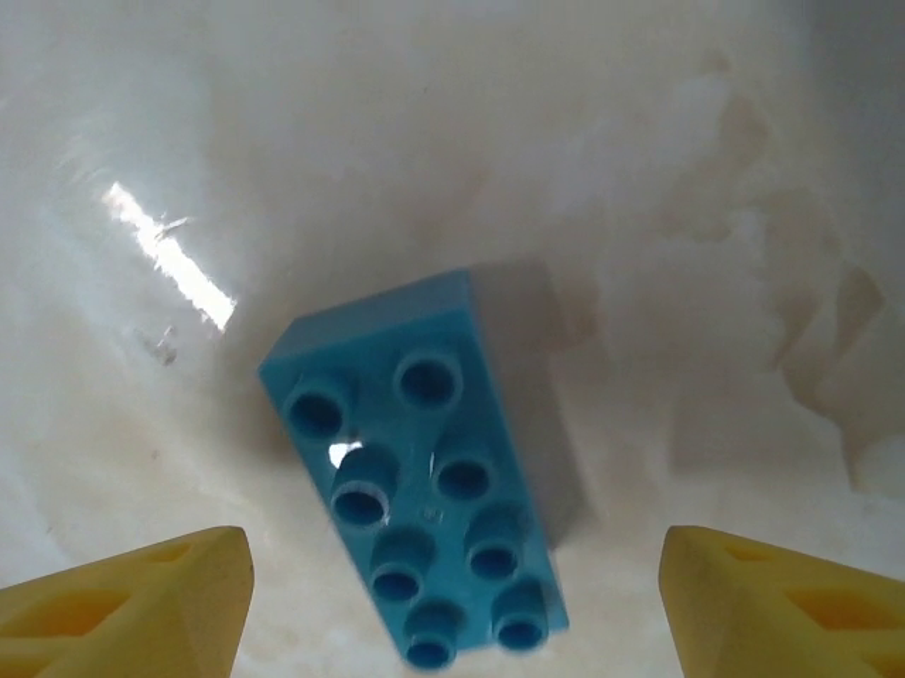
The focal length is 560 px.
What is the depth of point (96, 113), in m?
0.083
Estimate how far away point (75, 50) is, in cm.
8.0
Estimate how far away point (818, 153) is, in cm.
8.5
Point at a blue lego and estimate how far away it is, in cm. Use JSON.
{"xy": [382, 389], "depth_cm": 7.8}
